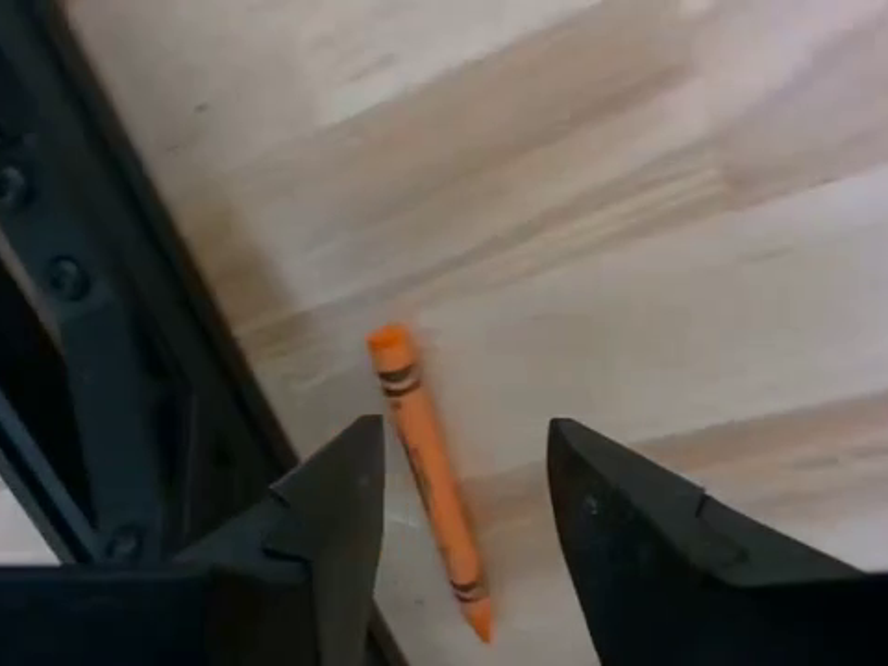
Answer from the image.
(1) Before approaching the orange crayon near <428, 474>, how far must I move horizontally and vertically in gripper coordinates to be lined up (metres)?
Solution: Aligning the claw with the orange crayon near <428, 474> in gripper coordinates takes 0.007m to the left and 0.024m down.
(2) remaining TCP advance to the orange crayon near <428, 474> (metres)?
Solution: In the gripper's forward direction, the gap from the tips to the orange crayon near <428, 474> measures 0.027m.
